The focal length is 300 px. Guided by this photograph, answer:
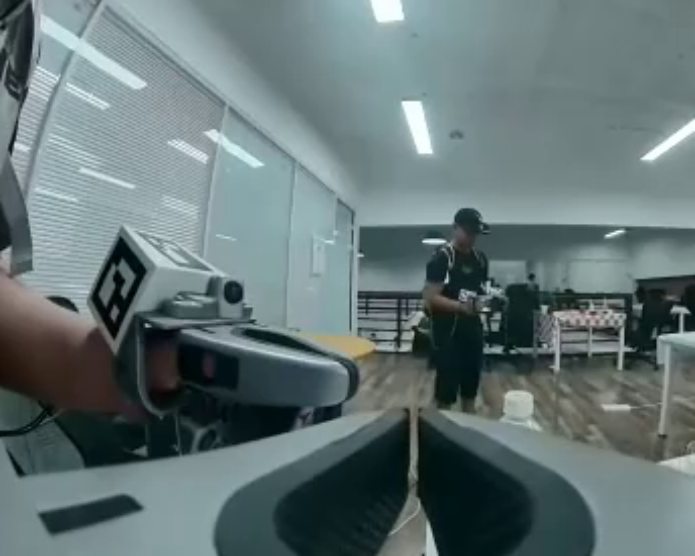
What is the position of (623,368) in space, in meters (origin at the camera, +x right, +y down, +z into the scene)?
(3.665, 1.341, 3.060)

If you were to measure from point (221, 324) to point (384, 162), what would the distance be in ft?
17.824

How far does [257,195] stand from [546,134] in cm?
426.4

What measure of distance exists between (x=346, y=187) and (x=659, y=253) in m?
5.791

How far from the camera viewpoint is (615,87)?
245.4cm

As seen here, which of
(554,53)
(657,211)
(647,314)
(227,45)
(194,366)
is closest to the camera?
(194,366)

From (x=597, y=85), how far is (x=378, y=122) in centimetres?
308.8

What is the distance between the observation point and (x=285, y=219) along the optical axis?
3055mm

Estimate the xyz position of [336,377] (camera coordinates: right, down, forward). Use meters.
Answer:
(-0.007, 0.055, 0.171)

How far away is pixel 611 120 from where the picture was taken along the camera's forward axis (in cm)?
303.0

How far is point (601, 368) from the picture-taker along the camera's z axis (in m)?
3.197

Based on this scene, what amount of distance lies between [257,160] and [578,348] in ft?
16.923

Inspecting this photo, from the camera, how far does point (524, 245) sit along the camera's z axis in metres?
4.760

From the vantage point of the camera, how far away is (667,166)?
331.5 cm

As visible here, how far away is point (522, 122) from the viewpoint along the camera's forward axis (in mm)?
3666

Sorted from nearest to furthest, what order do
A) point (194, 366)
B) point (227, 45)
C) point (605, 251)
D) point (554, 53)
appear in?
point (194, 366) < point (227, 45) < point (554, 53) < point (605, 251)

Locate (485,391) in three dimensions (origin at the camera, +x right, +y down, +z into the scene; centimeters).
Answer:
(145.9, 126.3, 301.3)

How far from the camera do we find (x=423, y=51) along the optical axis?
9.083 feet

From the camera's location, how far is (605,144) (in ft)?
11.729

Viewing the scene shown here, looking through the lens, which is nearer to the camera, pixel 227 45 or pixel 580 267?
pixel 227 45

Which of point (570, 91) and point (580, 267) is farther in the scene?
point (580, 267)

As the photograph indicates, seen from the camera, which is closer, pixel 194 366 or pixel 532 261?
pixel 194 366

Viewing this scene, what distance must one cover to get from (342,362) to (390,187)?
509.4cm
